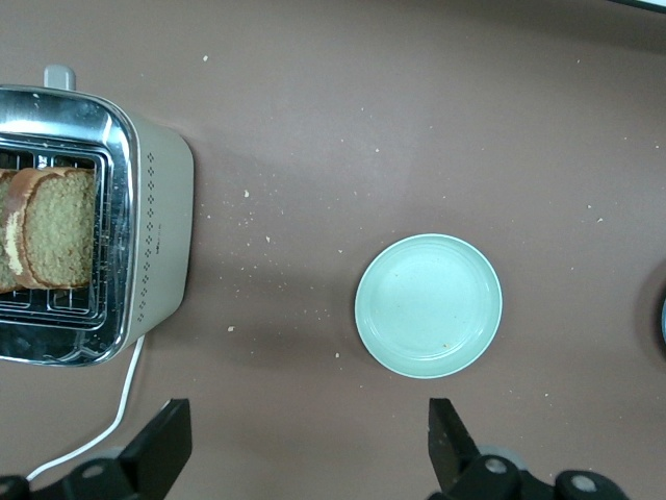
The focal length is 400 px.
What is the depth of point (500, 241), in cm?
55.3
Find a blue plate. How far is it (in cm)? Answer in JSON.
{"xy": [429, 296], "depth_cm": 55.3}
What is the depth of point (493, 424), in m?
0.588
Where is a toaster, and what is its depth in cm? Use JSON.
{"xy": [54, 125], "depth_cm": 34.0}
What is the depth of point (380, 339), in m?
0.555
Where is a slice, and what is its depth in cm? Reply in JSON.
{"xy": [49, 202], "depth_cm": 32.5}
